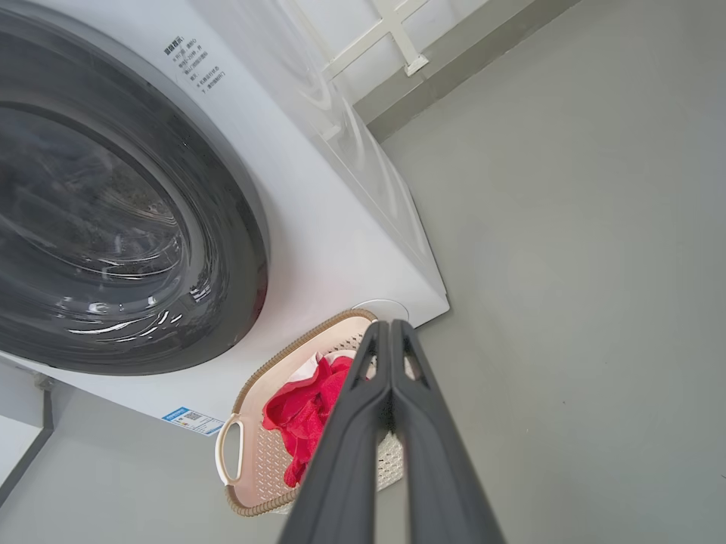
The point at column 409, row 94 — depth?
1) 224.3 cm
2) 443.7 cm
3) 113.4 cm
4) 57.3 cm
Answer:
3) 113.4 cm
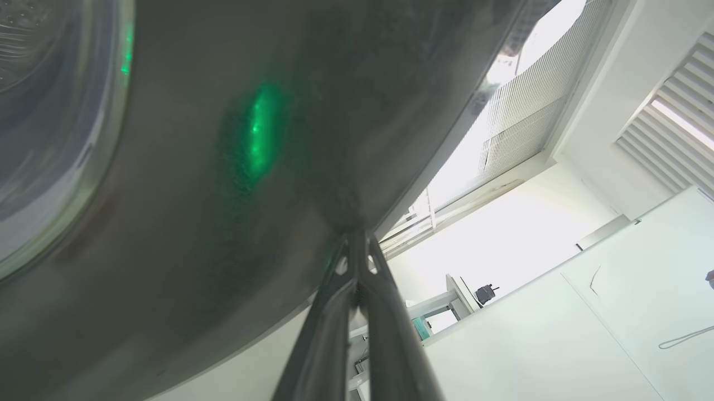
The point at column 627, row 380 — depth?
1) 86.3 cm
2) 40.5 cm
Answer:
1) 86.3 cm
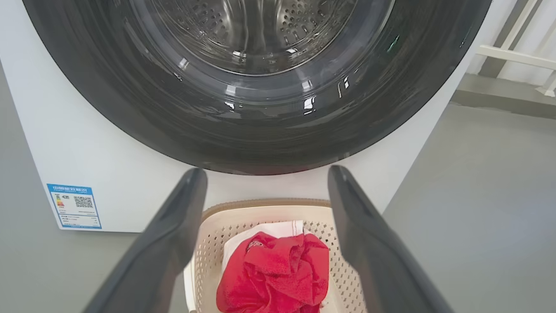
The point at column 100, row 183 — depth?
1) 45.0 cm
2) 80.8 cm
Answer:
1) 45.0 cm
